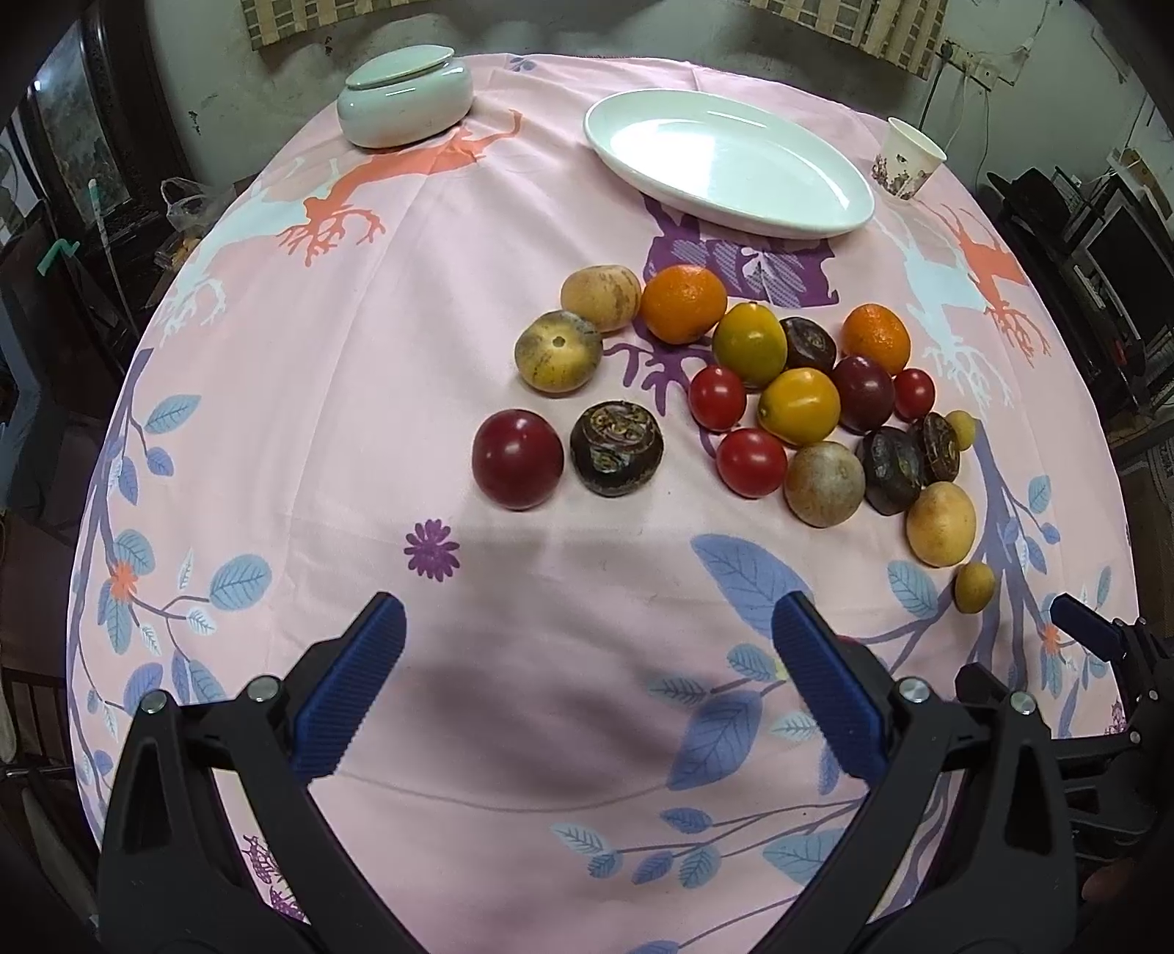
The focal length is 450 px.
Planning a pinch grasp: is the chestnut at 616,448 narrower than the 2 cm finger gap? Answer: No
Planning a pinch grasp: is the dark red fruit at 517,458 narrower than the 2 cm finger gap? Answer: No
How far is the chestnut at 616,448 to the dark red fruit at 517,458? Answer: 4.3 cm
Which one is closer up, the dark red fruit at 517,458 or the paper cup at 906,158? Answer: The dark red fruit
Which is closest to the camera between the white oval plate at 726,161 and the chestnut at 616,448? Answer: The chestnut
